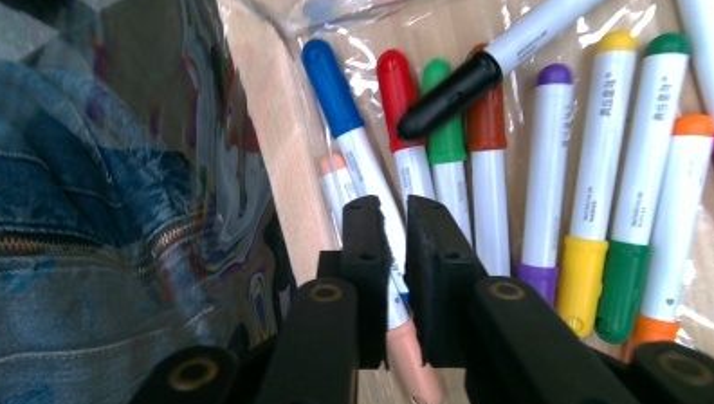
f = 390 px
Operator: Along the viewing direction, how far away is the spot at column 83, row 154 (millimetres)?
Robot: Approximately 248 millimetres.
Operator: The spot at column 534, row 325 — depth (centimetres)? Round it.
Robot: Roughly 6 centimetres.
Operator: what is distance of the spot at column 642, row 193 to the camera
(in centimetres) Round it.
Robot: Approximately 16 centimetres.
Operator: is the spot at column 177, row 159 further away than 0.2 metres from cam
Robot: yes
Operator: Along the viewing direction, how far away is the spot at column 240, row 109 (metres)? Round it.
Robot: Looks like 0.21 metres.
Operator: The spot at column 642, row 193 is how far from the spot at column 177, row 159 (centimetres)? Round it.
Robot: The distance is about 26 centimetres.
